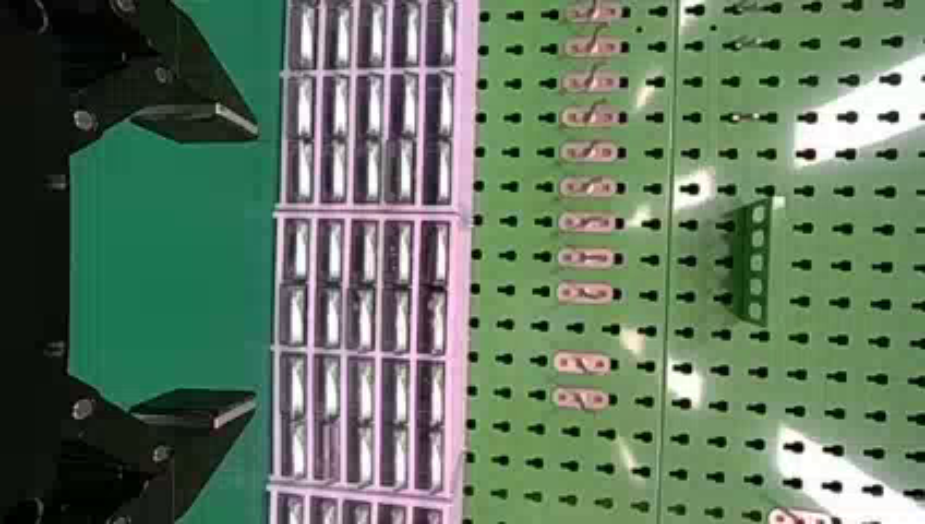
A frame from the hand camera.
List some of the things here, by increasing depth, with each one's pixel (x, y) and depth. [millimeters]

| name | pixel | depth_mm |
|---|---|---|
| shiny metal part | [446, 110] | 535 |
| pink plastic organizer rack | [374, 210] | 549 |
| shiny metal part | [302, 40] | 550 |
| shiny metal part | [341, 44] | 552 |
| shiny metal part | [330, 298] | 553 |
| shiny metal part | [299, 88] | 554 |
| shiny metal part | [330, 367] | 556 |
| shiny metal part | [293, 319] | 556 |
| shiny metal part | [297, 232] | 560 |
| shiny metal part | [299, 173] | 560 |
| shiny metal part | [293, 365] | 560 |
| green pegboard | [707, 306] | 646 |

